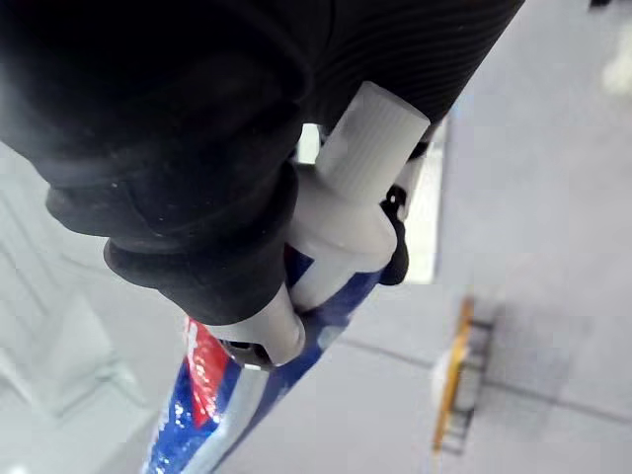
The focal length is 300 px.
<question>How far off is the surface at column 226, row 437 from whoever took this picture?
A: 123 millimetres
B: 221 millimetres
C: 399 millimetres
D: 68 millimetres</question>
<answer>A</answer>
<question>depth from camera for the surface at column 67, row 355
A: 1268 millimetres
B: 627 millimetres</question>
<answer>A</answer>
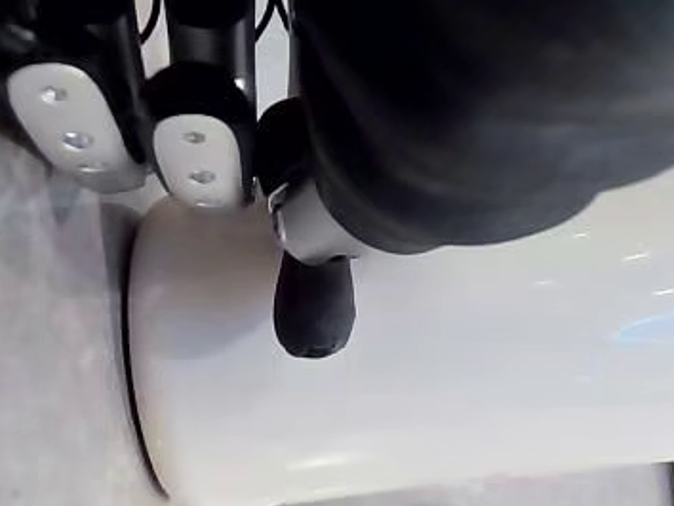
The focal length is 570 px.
<question>How far off is the surface at column 18, row 461 from whoever took this picture?
A: 47 millimetres
B: 95 millimetres</question>
<answer>B</answer>
<question>depth from camera for the surface at column 356, row 75
A: 43 millimetres
B: 64 millimetres
C: 30 millimetres</question>
<answer>B</answer>
